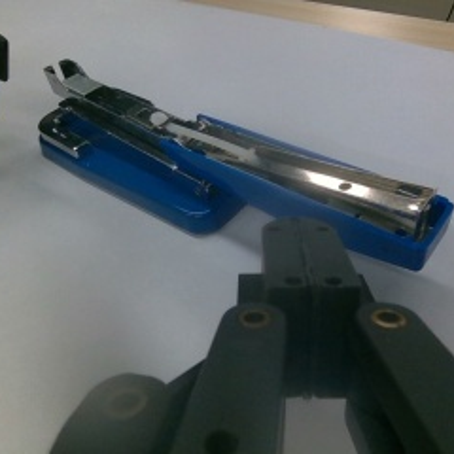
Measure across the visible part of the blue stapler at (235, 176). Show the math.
True span ≈ 4.2 cm
Opposite edges: (218, 228), (251, 133)
Apparent span = sqrt((251 - 218)^2 + (228 - 133)^2) = 101 px
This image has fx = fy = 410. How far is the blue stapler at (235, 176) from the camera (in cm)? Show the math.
Distance from the camera = focal length * true span / apparent span = 410 * 4.2 / 101 = 17.0 cm
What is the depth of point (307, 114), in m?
0.233
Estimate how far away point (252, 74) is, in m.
0.272
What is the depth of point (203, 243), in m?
0.173
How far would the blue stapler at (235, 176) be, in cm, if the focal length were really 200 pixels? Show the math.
Distance from the camera = focal length * true span / apparent span = 200 * 4.2 / 101 = 8.3 cm
